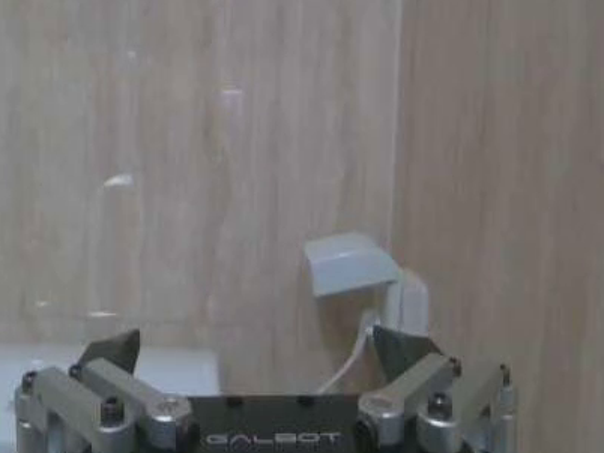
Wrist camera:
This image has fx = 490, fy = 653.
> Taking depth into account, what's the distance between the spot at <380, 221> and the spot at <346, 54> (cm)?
21
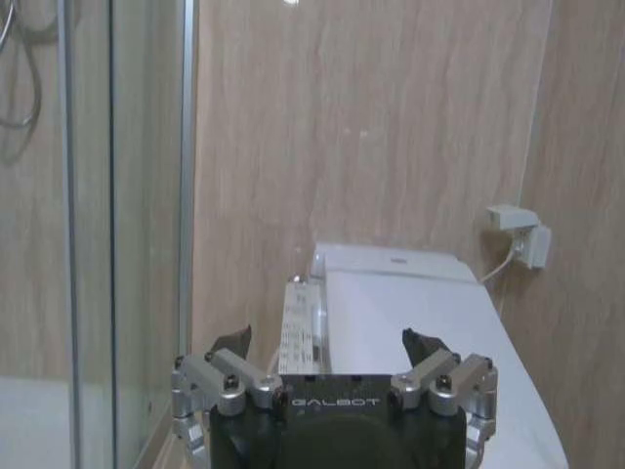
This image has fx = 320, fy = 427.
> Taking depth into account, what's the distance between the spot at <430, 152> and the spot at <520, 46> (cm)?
38
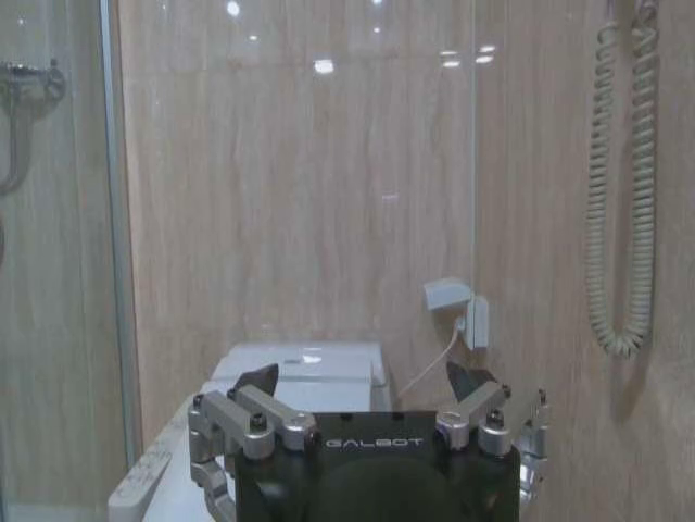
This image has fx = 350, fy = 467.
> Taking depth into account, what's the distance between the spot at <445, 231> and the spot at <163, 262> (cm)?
87
